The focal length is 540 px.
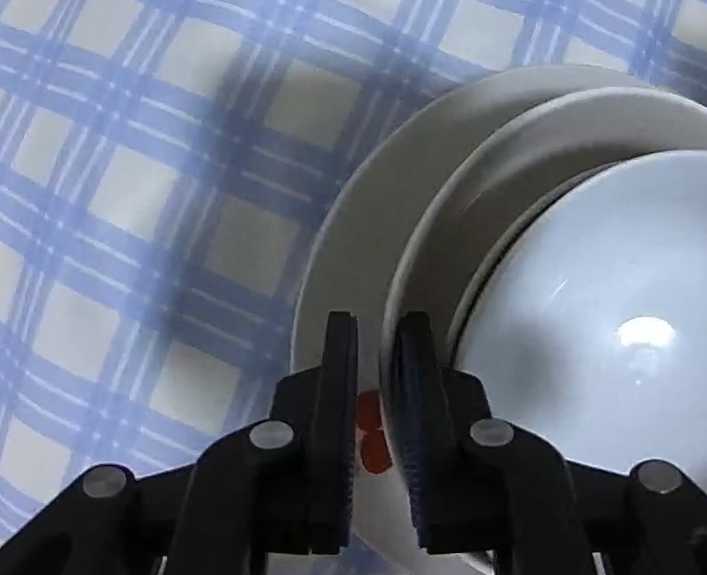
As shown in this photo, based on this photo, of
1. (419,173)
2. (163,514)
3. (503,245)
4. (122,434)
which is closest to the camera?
(163,514)

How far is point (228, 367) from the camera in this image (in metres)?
0.191

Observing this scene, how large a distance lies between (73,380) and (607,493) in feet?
0.606

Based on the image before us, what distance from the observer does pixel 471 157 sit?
11.6cm

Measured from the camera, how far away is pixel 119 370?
18.9 centimetres

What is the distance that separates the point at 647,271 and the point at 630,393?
0.034 m

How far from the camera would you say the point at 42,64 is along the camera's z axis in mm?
193

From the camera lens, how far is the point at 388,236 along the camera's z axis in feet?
0.493

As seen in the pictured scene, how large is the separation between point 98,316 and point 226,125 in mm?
87

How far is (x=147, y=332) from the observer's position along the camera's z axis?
0.190 meters

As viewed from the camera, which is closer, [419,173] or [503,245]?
[503,245]

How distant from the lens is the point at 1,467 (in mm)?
183

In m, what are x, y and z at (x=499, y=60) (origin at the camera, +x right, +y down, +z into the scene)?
(0.058, -0.088, 0.195)

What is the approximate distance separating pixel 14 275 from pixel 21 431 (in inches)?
2.47

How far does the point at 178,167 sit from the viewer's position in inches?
7.55

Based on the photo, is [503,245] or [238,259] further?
[238,259]

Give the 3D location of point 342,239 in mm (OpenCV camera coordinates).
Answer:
(-3, -13, 149)

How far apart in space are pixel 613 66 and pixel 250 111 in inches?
5.91

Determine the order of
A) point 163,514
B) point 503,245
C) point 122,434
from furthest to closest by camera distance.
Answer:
point 122,434, point 503,245, point 163,514

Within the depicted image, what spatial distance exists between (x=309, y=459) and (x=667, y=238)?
9.4 cm

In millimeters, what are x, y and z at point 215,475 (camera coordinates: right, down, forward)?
(-19, 27, 71)

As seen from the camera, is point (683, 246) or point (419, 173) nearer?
point (683, 246)

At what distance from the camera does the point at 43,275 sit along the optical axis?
0.189 meters
